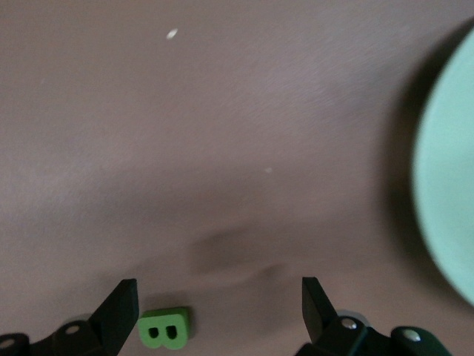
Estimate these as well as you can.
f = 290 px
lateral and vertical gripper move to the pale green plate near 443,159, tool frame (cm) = 13.0 to the right and 7.0 up
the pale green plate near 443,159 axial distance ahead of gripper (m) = 0.008
